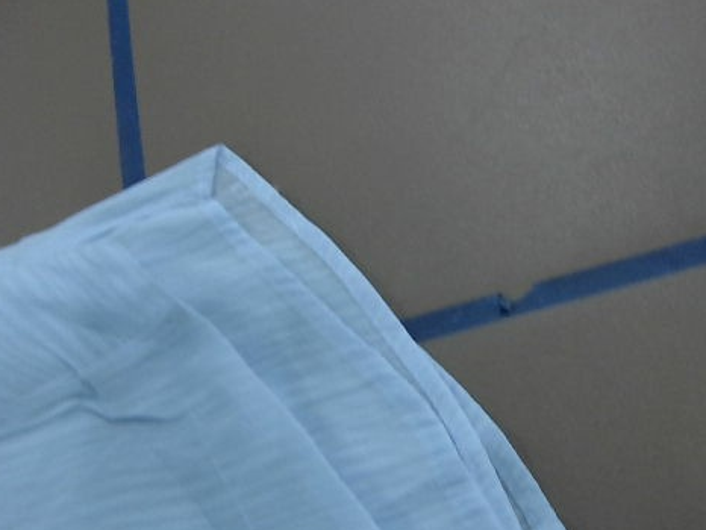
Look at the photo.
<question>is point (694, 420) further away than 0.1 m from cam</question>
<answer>yes</answer>
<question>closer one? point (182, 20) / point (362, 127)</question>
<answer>I'd say point (362, 127).</answer>
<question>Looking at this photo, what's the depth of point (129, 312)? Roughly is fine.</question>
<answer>Estimated at 0.25 m.</answer>
